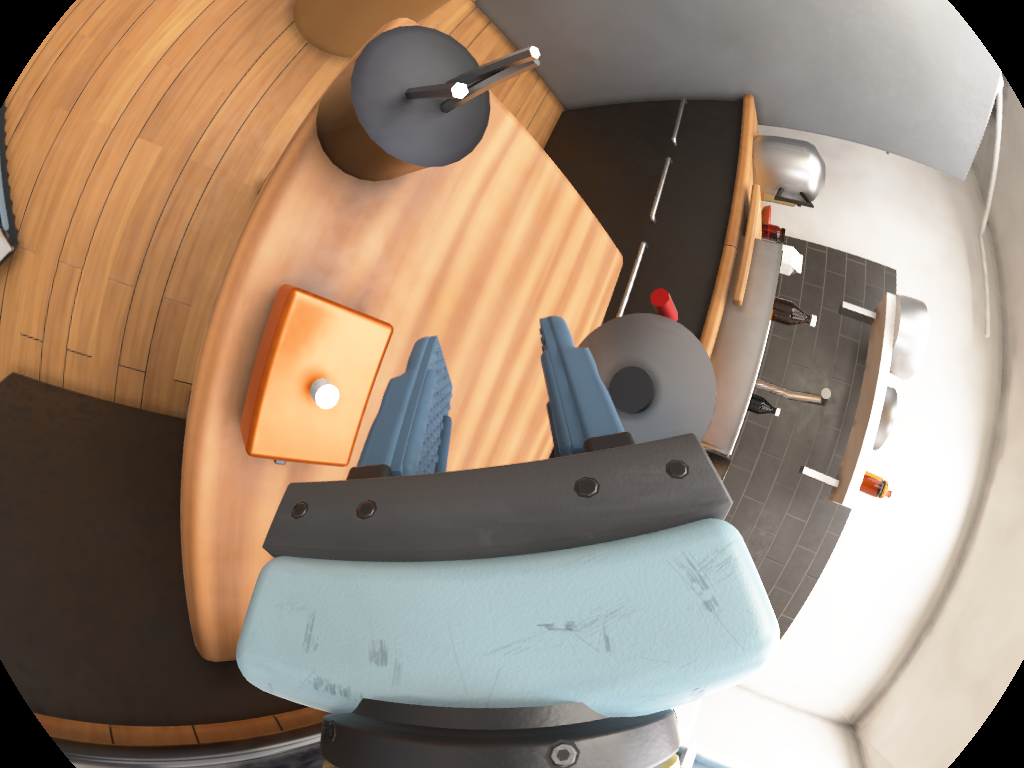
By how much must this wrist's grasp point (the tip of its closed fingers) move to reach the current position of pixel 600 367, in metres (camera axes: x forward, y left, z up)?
(0.128, -0.081, 0.000)

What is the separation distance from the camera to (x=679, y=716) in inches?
18.99

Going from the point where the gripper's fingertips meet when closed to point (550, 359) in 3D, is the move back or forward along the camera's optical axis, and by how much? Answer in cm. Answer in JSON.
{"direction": "back", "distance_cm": 3.7}

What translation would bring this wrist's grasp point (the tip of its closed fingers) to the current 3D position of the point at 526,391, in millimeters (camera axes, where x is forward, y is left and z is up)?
(297, -27, -23)

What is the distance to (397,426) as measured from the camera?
9.8 centimetres

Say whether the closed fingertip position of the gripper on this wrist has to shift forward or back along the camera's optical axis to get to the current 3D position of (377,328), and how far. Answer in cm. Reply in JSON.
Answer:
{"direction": "forward", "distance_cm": 6.6}

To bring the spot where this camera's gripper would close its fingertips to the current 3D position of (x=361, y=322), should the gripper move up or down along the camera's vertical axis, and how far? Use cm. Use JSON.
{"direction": "up", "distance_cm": 2.6}

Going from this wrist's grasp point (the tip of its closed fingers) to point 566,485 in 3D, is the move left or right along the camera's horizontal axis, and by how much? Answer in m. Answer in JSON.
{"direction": "right", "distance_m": 0.018}

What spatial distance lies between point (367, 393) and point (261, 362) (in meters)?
0.08

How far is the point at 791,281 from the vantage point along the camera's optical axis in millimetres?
1321

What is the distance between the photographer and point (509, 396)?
42.7 centimetres

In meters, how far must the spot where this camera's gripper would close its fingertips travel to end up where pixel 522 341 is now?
0.26

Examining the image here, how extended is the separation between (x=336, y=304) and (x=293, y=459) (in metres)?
0.10

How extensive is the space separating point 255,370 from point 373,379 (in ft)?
0.27

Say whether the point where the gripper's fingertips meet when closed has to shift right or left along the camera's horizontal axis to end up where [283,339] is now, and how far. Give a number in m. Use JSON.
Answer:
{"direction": "left", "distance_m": 0.124}

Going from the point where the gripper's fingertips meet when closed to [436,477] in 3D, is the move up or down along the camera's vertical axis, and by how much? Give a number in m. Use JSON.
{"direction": "down", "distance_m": 0.032}

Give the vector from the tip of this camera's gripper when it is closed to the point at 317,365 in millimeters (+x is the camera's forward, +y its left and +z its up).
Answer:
(41, 112, -2)

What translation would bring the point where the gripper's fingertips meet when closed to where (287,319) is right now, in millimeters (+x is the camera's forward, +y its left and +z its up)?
(18, 121, 24)

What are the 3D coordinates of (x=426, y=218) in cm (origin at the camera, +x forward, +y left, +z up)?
(26.8, 7.2, 14.0)

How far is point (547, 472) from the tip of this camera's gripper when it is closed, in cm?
9.4
